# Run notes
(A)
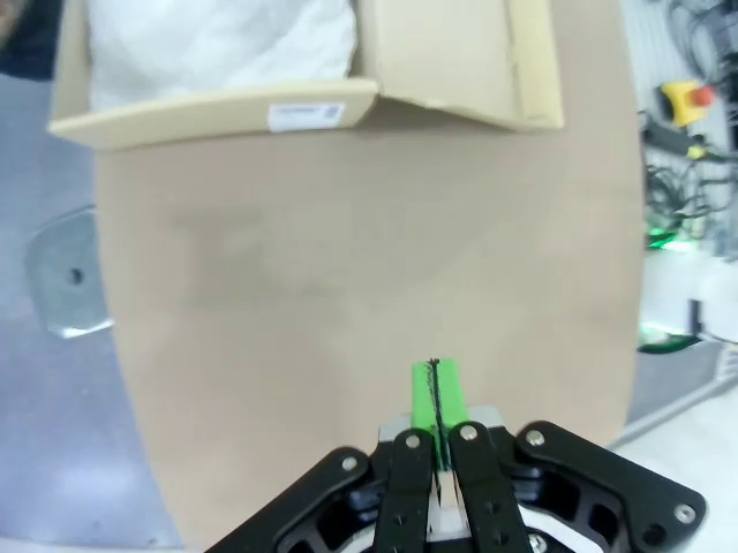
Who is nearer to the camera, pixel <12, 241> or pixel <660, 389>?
Pixel <12, 241>.
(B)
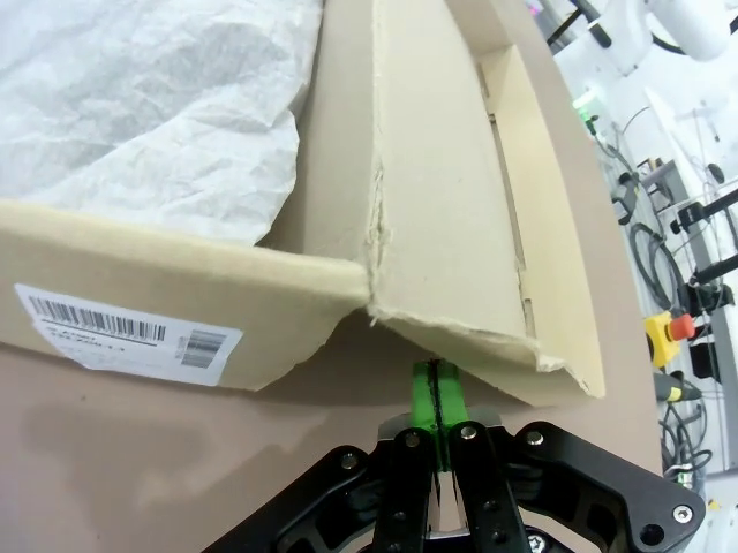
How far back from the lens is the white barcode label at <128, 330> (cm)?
Around 8.1 centimetres.
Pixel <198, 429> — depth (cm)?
Around 15.4 centimetres.
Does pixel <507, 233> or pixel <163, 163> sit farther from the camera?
Pixel <507, 233>.
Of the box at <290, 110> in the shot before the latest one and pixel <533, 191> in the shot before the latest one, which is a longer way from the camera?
Pixel <533, 191> in the shot before the latest one.
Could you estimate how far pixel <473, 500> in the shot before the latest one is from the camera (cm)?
Around 8.3 centimetres.
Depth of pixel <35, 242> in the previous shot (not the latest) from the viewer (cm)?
Around 71.3 centimetres.
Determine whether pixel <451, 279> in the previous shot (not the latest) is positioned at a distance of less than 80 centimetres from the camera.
Yes.
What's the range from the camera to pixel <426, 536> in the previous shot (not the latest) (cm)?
Around 7.9 centimetres.
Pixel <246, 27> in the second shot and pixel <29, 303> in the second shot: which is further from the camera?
Pixel <246, 27> in the second shot.
